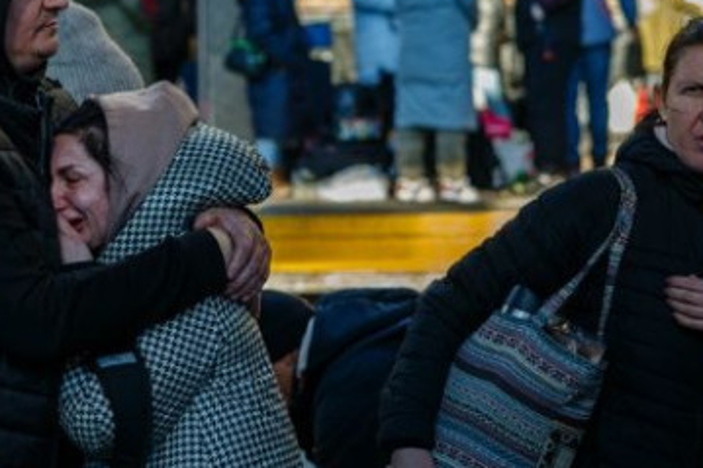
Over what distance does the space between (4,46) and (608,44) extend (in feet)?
40.7

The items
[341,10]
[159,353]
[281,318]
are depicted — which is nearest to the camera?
[159,353]

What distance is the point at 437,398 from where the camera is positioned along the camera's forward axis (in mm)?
4709

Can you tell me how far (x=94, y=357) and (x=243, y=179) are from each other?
1.34ft

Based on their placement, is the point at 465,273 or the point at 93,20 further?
the point at 93,20

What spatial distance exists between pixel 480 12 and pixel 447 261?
5810 mm

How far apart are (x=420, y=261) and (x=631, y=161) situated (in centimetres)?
748

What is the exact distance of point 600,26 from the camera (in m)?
16.4

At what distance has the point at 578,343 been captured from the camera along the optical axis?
15.2ft

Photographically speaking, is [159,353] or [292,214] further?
[292,214]

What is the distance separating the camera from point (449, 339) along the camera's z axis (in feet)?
15.5

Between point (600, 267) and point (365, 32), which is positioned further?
point (365, 32)

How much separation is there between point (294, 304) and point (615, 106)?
15419mm

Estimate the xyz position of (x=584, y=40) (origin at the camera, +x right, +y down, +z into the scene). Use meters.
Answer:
(1.44, -1.20, 16.35)

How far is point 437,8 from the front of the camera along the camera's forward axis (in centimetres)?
1617

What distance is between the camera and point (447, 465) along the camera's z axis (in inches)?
184

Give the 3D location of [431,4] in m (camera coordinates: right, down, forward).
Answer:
(0.49, -1.41, 16.15)

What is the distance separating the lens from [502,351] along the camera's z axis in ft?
15.3

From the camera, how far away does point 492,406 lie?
4.65 meters

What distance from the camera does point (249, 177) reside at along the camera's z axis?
14.5 feet

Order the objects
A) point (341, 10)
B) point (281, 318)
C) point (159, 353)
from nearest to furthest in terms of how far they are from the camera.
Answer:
1. point (159, 353)
2. point (281, 318)
3. point (341, 10)

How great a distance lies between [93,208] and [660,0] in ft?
52.2

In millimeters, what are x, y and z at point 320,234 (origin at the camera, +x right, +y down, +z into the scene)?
(-171, 0, 14345)
